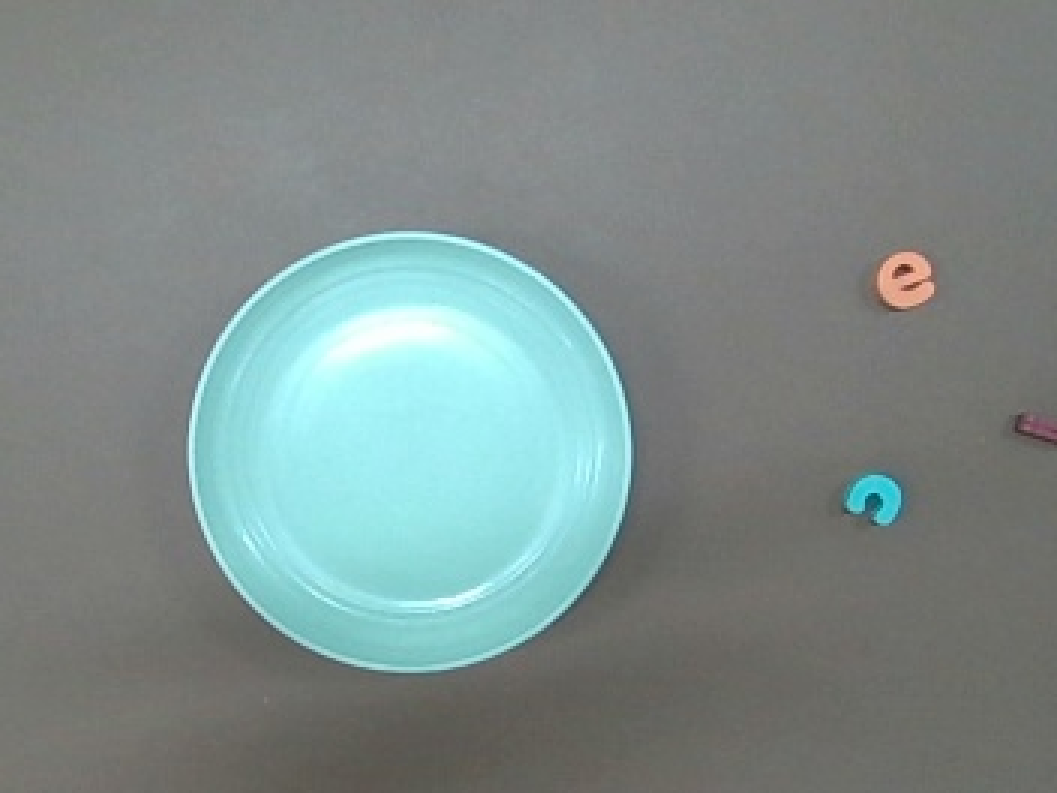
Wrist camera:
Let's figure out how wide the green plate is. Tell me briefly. The real width of the green plate is roughly 19.6 cm.
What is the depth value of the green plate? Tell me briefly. Measured from the camera, the green plate is 53.6 cm away.
